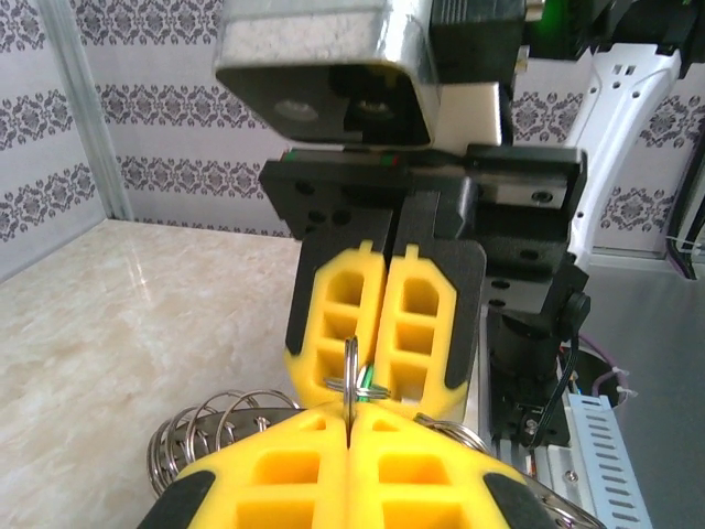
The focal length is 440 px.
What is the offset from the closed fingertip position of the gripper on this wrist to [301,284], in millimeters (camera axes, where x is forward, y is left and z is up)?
(35, 14, 29)

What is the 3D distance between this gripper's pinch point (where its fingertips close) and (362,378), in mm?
24

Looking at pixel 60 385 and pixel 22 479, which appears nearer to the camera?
pixel 22 479

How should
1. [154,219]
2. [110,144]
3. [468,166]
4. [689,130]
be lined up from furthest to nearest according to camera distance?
1. [154,219]
2. [110,144]
3. [689,130]
4. [468,166]

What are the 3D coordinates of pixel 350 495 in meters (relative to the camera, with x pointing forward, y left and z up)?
(0.060, -0.001, -0.032)

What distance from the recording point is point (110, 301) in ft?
1.999

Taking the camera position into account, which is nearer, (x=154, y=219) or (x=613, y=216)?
(x=613, y=216)

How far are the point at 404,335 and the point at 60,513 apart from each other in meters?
0.388

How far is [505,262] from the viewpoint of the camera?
6.00 inches

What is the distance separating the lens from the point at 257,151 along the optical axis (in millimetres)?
774

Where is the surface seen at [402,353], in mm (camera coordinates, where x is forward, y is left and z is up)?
(116, -15, -23)

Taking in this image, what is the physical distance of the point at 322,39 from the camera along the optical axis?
77mm

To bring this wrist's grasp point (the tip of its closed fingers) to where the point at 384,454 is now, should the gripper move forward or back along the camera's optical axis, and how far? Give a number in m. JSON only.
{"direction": "back", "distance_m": 0.022}

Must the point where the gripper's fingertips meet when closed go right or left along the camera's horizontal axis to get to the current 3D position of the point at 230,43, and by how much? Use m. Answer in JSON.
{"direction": "left", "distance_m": 0.023}

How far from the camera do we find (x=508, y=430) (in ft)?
1.331

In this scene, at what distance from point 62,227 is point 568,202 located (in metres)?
0.899

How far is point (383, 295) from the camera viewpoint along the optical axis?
0.408 ft

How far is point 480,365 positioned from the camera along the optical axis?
1.575 feet

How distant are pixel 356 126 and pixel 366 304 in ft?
0.156

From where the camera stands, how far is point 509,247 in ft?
0.475

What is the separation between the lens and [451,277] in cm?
11.6

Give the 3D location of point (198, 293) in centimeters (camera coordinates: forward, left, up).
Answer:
(62.1, 21.0, -3.6)

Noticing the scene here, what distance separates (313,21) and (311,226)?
0.273 ft

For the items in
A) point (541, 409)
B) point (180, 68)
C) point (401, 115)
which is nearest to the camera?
point (401, 115)

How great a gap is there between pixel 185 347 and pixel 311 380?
44.5 centimetres

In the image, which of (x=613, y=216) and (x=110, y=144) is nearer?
(x=613, y=216)

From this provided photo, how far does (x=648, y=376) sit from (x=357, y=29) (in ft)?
1.741
